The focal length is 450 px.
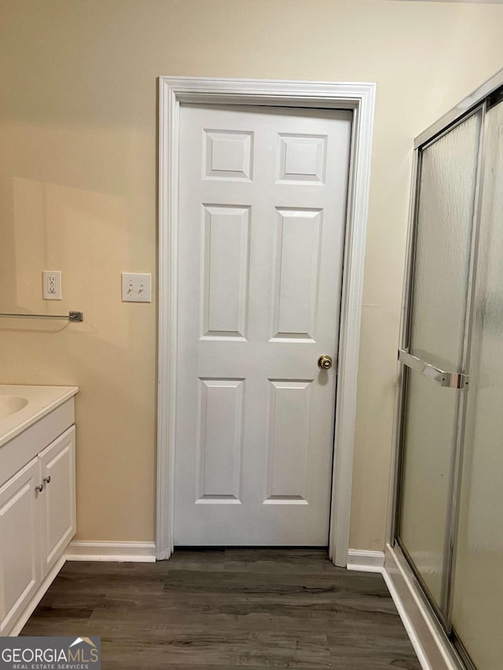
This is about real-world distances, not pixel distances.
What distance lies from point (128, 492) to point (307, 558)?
90 cm

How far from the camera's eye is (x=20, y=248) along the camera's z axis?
193 cm

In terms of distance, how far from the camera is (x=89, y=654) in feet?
5.13

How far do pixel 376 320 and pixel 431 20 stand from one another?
1.25 meters

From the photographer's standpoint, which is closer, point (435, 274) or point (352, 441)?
point (435, 274)

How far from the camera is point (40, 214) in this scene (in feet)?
6.28

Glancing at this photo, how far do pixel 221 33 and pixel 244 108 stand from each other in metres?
0.29

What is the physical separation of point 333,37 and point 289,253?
89cm

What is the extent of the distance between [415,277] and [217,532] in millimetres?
1502

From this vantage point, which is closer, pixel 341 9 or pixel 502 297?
pixel 502 297

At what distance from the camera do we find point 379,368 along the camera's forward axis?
79.8 inches

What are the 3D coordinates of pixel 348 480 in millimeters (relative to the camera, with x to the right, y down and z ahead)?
(444, 666, 2061)

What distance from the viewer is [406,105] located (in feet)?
6.20

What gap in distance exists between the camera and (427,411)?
5.78 feet

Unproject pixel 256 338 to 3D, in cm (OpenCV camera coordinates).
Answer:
(2, 2, 207)

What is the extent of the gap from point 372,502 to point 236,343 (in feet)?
3.18

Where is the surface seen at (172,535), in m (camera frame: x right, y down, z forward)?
(-0.38, 0.96, 2.15)

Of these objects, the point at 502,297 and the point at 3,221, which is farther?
the point at 3,221

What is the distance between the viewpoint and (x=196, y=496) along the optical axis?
2.15 meters

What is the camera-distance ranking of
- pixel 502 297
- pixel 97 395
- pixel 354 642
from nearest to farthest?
pixel 502 297 → pixel 354 642 → pixel 97 395

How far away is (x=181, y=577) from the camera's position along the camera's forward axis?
1.98 meters

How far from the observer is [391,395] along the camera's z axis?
2.04 m

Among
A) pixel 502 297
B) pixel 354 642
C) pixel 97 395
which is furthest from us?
pixel 97 395
